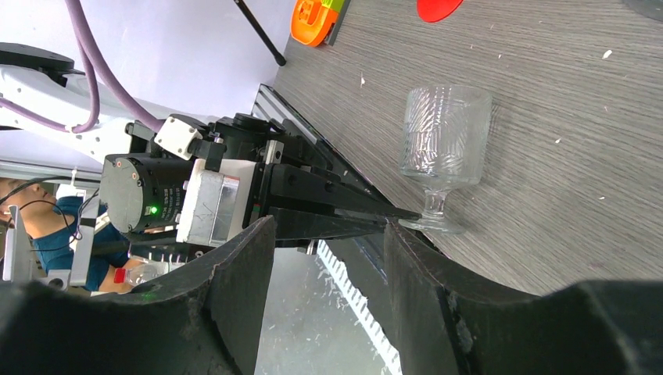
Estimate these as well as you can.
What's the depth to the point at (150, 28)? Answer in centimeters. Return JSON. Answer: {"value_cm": 65.0}
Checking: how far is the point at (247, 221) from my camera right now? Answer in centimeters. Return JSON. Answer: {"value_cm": 23.6}
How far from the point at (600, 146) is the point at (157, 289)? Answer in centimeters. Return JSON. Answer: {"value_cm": 26.5}
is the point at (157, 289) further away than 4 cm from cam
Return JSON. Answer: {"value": true}
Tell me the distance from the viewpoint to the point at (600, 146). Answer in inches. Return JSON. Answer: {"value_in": 8.7}
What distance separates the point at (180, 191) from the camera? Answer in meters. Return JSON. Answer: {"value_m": 0.261}
